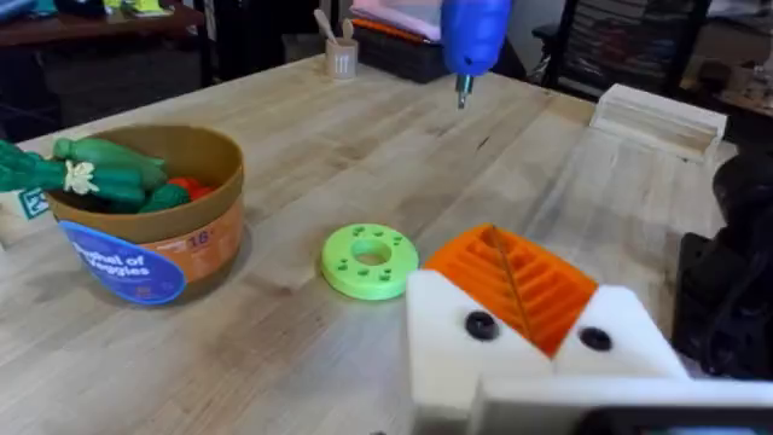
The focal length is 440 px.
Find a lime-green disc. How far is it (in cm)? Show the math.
Location: (368, 253)
Edge pixels: (321, 262), (418, 262)
Span in the image = 418 − 321 = 97 px
Real span ≈ 8.7 cm
Depth = focal length × real span / span in the image = 440 × 8.7 / 97 = 39.5 cm
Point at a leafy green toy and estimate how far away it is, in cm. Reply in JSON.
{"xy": [98, 151], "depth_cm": 33.9}
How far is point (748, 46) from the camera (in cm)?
161.9
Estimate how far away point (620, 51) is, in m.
1.59
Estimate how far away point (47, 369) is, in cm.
29.9
